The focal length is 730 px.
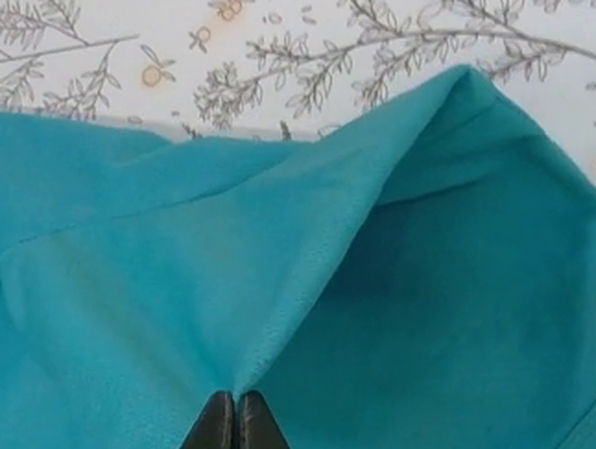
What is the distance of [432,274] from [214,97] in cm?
11.2

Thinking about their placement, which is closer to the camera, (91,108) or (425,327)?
(425,327)

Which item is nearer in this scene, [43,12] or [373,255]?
[373,255]

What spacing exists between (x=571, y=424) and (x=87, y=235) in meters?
0.19

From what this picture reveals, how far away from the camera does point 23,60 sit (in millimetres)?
330

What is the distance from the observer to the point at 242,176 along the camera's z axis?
270 millimetres

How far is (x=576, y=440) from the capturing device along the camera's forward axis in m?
0.23

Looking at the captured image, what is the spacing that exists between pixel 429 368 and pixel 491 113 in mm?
86

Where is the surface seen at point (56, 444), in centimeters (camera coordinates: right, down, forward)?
(-10.7, 9.7, 30.6)

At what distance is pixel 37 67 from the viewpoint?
12.86 inches

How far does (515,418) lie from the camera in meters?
0.24

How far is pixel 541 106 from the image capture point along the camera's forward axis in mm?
249

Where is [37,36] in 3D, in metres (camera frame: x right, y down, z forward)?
(-0.117, -0.084, 0.328)

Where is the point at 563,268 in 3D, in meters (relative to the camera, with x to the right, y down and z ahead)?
(0.084, 0.015, 0.237)

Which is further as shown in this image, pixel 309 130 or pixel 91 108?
pixel 91 108

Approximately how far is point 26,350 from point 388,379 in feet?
0.55

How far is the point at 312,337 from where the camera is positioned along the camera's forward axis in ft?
0.86

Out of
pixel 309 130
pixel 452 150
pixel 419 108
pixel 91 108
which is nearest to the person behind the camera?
pixel 419 108

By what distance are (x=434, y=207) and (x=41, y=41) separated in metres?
0.19

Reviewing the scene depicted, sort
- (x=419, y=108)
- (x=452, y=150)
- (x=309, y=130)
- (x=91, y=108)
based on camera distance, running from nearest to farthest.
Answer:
(x=419, y=108), (x=452, y=150), (x=309, y=130), (x=91, y=108)

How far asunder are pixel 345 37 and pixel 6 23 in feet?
0.54

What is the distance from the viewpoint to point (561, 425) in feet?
0.77

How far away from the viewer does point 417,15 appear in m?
0.27
